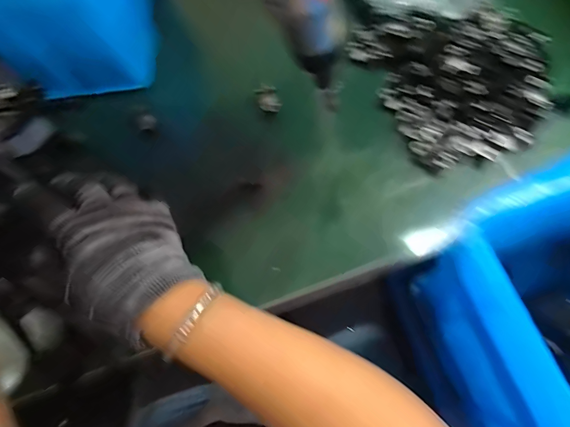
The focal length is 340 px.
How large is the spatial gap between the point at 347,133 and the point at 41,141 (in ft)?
2.081

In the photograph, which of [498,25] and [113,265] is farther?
[498,25]

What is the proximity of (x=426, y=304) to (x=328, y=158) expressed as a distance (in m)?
0.557

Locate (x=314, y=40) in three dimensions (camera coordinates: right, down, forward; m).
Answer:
(0.022, -0.122, 0.238)

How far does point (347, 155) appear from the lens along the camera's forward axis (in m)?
0.907

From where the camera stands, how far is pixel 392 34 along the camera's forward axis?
45.1 cm

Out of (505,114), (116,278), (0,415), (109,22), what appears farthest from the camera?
(109,22)

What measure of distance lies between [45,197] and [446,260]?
1.198ft

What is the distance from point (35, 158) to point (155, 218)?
0.785 ft

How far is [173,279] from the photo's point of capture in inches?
10.17

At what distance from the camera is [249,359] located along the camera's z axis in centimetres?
23.8

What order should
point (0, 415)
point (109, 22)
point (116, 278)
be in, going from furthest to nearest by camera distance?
point (109, 22), point (0, 415), point (116, 278)

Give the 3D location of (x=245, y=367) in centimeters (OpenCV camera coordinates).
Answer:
(-2.6, 10.6, 23.8)

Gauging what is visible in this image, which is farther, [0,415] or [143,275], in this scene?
[0,415]

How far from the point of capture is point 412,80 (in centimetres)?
41.3

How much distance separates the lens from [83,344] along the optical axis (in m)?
0.359

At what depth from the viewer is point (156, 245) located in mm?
276

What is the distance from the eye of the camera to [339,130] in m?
0.859

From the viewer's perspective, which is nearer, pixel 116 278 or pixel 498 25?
pixel 116 278

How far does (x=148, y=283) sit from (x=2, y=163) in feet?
0.899

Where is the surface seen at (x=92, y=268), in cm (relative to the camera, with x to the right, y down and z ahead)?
(-13.0, 3.8, 24.9)

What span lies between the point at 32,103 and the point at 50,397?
0.306m

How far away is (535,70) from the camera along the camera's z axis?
0.393 meters
